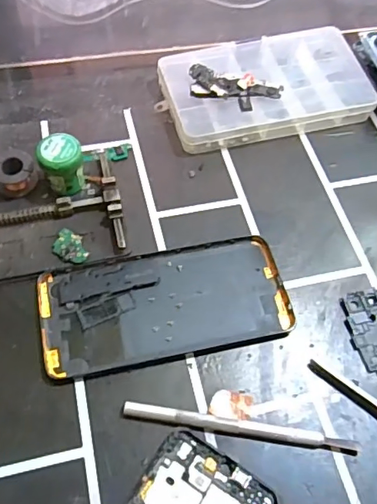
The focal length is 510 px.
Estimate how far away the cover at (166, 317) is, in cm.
34.4
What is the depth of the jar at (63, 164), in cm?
37.4
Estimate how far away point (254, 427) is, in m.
0.298
